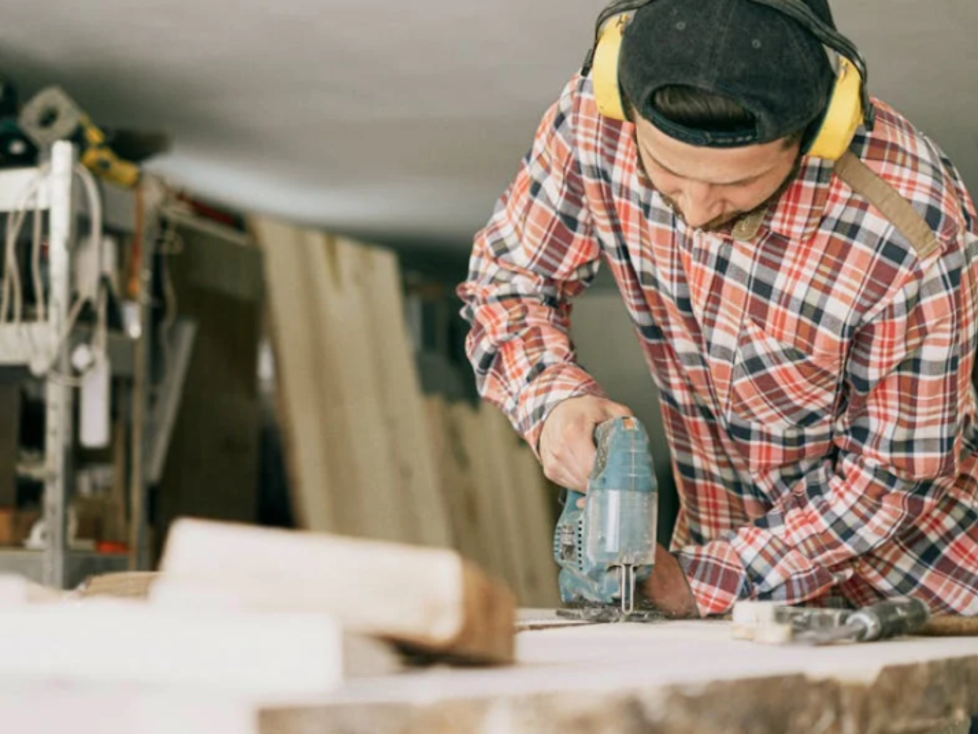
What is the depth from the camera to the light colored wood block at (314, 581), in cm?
94.4
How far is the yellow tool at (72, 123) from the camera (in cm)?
416.4
